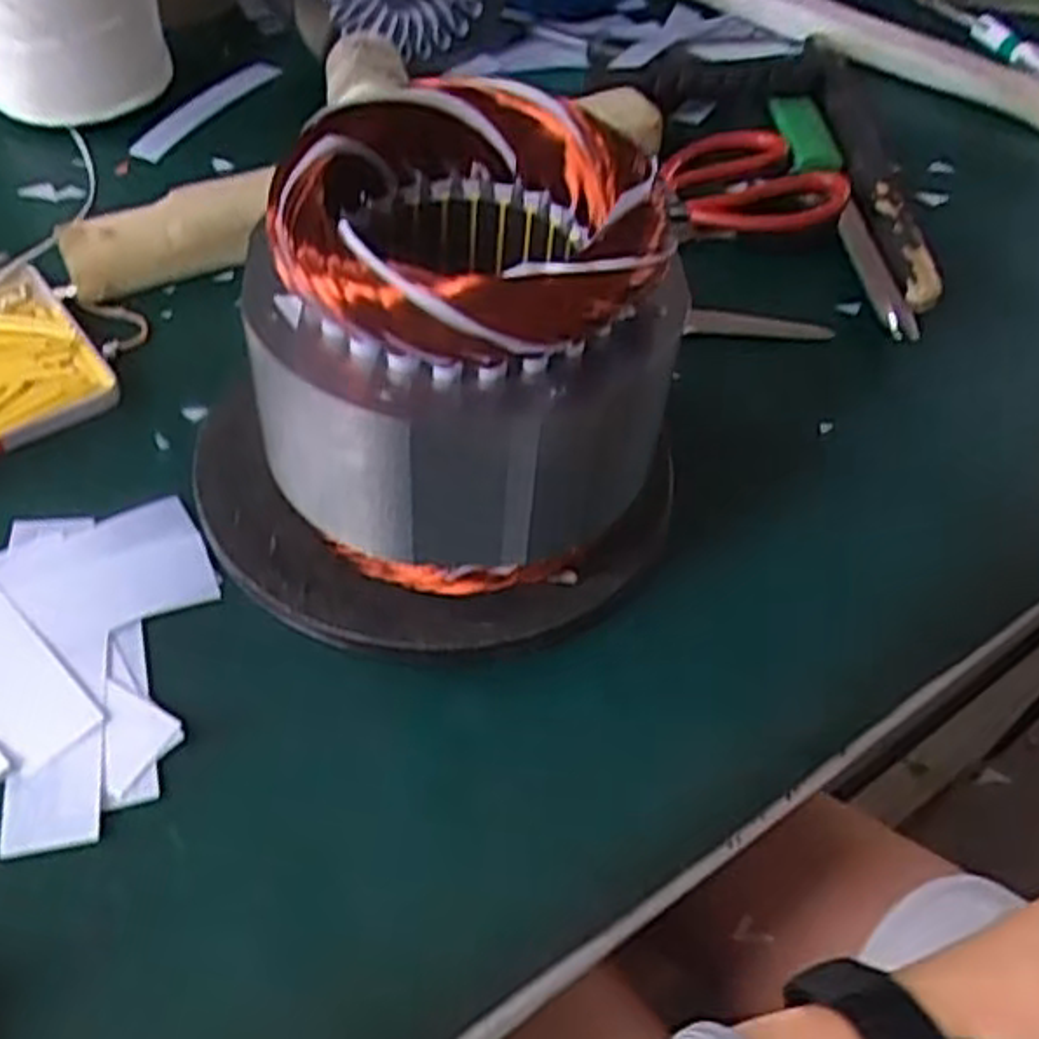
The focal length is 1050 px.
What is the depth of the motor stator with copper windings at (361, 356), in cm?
37.6
